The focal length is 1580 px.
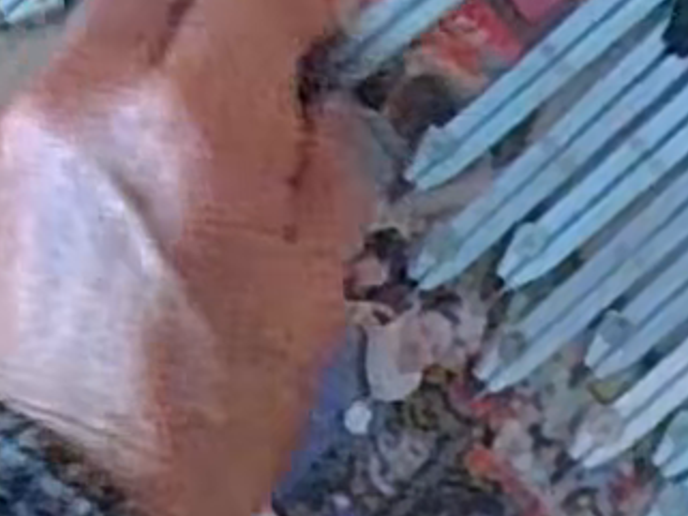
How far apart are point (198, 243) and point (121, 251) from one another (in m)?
0.012

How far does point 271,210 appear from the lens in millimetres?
260

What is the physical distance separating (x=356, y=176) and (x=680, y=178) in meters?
0.068

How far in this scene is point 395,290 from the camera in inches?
13.30

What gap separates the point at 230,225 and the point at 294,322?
0.024 m

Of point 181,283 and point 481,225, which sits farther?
point 481,225

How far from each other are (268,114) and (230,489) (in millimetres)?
61

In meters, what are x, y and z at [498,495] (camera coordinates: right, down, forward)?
(0.033, 0.050, 0.336)

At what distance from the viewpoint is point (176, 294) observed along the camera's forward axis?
0.810 ft

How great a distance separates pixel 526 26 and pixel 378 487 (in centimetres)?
10.3

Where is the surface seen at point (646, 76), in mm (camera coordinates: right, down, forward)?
(63, -38, 326)

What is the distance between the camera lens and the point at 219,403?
9.92 inches

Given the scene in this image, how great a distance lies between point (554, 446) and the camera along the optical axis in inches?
13.16

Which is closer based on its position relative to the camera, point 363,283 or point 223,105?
point 223,105

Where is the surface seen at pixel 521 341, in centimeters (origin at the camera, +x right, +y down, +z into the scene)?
(3.8, 1.8, 33.4)

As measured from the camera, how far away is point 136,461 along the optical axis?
0.246 meters

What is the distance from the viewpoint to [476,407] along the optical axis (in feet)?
1.104

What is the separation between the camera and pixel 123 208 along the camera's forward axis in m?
0.246

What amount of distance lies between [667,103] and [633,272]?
3.6 centimetres

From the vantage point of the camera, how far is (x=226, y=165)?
0.823ft

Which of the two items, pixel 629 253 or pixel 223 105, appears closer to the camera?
pixel 223 105
